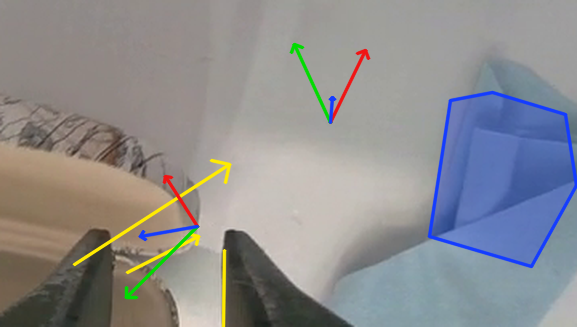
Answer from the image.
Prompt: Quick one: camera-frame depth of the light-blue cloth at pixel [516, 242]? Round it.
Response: 18 centimetres

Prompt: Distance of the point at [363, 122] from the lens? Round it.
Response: 18 centimetres

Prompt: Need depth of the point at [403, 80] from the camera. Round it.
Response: 18 centimetres

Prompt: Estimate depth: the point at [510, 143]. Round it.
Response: 18 centimetres

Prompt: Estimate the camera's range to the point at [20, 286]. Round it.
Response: 17 centimetres

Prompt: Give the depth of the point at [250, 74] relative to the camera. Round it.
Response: 18 centimetres

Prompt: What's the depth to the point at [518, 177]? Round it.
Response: 18 centimetres

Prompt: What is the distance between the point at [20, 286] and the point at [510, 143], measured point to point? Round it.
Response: 13 centimetres

